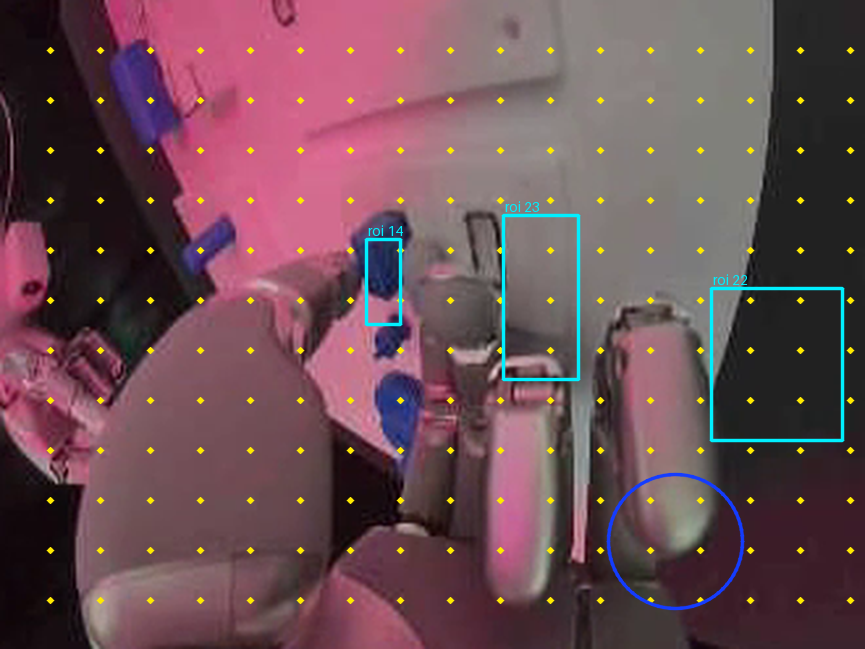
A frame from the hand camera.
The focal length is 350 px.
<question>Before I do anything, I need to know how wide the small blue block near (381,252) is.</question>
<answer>0.7 inches</answer>
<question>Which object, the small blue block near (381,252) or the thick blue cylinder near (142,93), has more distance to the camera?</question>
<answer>the thick blue cylinder</answer>
